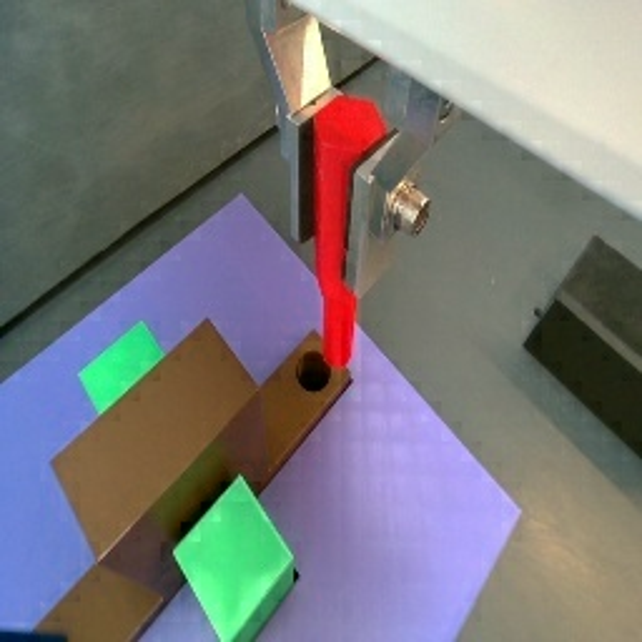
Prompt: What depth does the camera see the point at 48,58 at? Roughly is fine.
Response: about 28 centimetres

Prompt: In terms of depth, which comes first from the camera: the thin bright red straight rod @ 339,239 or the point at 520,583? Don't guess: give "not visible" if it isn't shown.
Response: the thin bright red straight rod @ 339,239

